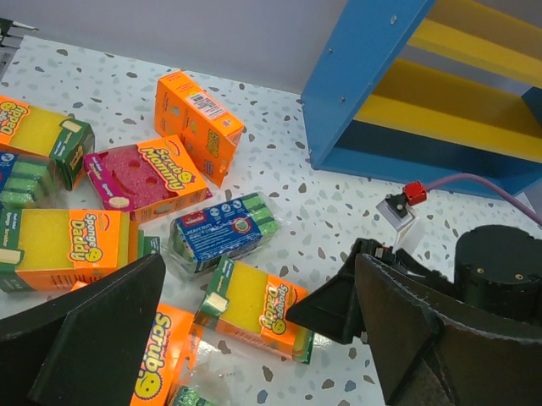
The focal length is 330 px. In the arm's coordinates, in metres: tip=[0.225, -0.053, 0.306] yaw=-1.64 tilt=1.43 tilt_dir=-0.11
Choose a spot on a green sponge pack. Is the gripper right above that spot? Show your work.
Green sponge pack: pixel (30, 183)
Going straight down, the gripper lands at: (189, 359)
Gap right in the image ≈ -0.199 m
Gap up in the image ≈ 0.156 m
Image right, in the arm's axes = (cos(yaw), sin(yaw)) = (cos(-1.64), sin(-1.64)) = (-0.069, -0.998)
Image up, in the arm's axes = (-sin(yaw), cos(yaw)) = (0.998, -0.069)
Move = gap right · image right + gap up · image up = -0.199 · (-0.069, -0.998) + 0.156 · (0.998, -0.069) = (0.169, 0.188) m
Target = tip + move = (0.225, -0.053) + (0.169, 0.188) = (0.394, 0.135) m
Distance to move = √(0.169² + 0.188²) = 0.253 m
Lined up (within 0.02 m)? 0.253 ≥ 0.02, so no
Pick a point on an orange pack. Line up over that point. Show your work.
Orange pack: pixel (209, 131)
Going straight down, the gripper lands at: (189, 359)
Gap right in the image ≈ -0.020 m (as if seen from straight overhead; perspective puts the point's pixel right of the landing spot)
Gap up in the image ≈ 0.275 m
Image right, in the arm's axes = (cos(yaw), sin(yaw)) = (cos(-1.64), sin(-1.64)) = (-0.069, -0.998)
Image up, in the arm's axes = (-sin(yaw), cos(yaw)) = (0.998, -0.069)
Move = gap right · image right + gap up · image up = -0.020 · (-0.069, -0.998) + 0.275 · (0.998, -0.069) = (0.276, 0.001) m
Target = tip + move = (0.225, -0.053) + (0.276, 0.001) = (0.501, -0.052) m
Distance to move = √(0.276² + 0.001²) = 0.276 m
Lined up before the move (within 0.02 m)? 0.276 ≥ 0.02, so no
